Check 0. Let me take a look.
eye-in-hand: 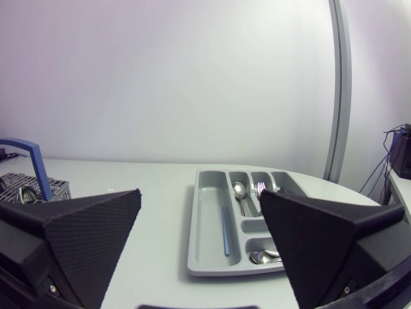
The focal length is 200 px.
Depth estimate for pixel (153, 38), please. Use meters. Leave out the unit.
0.669
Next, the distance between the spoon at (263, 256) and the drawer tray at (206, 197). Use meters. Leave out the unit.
0.269
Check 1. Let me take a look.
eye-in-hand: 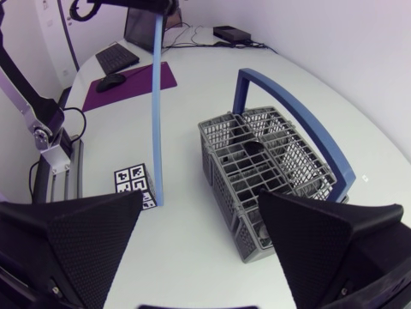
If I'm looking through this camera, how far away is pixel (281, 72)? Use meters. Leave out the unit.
0.689
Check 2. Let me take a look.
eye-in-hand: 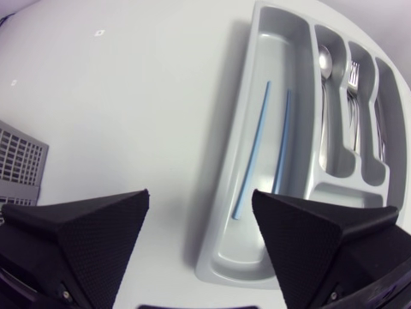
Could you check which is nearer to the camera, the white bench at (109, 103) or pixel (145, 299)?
pixel (145, 299)
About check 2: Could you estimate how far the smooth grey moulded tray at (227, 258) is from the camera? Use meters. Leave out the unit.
0.188
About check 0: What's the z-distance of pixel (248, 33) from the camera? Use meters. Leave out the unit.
0.690
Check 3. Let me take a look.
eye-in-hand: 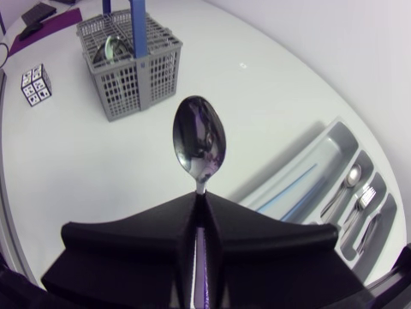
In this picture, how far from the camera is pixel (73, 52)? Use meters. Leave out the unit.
0.401
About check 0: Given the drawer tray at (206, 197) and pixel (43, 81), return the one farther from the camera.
pixel (43, 81)
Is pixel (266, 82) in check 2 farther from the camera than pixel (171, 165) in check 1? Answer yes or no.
no
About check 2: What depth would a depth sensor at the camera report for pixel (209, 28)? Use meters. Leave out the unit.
0.264
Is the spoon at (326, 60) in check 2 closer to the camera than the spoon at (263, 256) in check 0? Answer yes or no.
yes
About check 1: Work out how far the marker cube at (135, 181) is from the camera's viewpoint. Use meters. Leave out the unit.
0.312
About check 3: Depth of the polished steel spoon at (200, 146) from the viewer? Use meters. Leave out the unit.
0.093
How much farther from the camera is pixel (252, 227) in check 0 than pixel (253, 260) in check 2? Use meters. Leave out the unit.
0.168
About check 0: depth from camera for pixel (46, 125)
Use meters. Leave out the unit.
0.722
